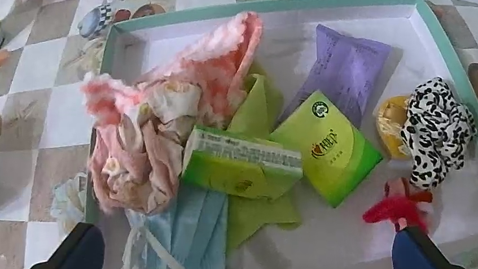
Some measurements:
<question>Up or down: where is the tray @ (x=334, y=252) in the image relative to the green tissue pack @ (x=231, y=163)?</question>
<answer>Down.</answer>
<question>For the tray @ (x=334, y=252) to end up horizontally centred in the image, which way sideways does it need to move?</question>
<answer>Left.</answer>
<question>As the image shows it, is the green tissue pack left or right of the tray @ (x=334, y=252)?</question>
<answer>Left.</answer>
